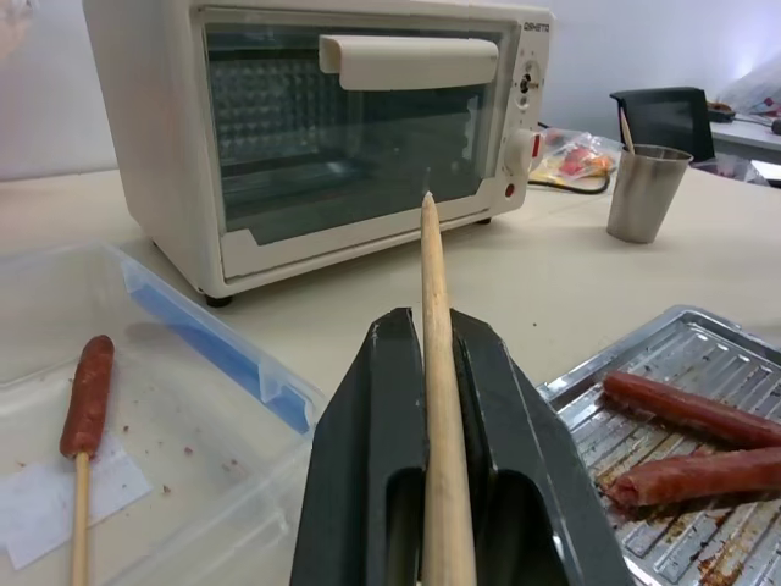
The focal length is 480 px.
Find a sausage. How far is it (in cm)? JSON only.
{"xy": [82, 430], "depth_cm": 22.5}
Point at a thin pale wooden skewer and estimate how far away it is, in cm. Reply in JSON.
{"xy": [79, 503], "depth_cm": 19.6}
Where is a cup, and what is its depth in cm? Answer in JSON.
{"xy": [649, 177], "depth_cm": 45.9}
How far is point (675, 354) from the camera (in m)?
0.311
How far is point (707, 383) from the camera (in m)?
0.288
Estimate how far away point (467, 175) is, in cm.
41.8
